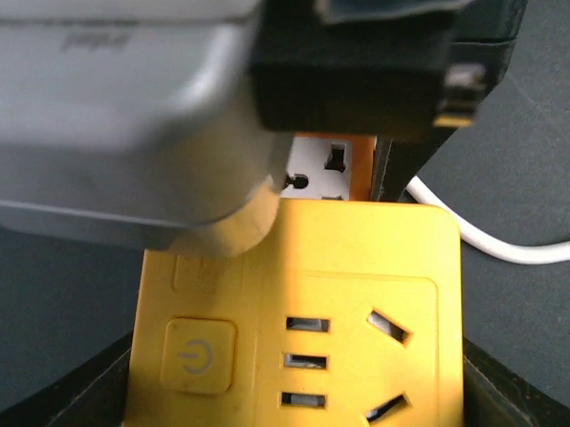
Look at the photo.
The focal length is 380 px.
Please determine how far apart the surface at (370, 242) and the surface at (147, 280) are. 0.046 m.
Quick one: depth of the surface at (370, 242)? 0.074 m.
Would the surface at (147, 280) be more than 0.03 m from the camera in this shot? Yes.
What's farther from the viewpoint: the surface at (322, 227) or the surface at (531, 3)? The surface at (531, 3).
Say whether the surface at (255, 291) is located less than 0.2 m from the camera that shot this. Yes.
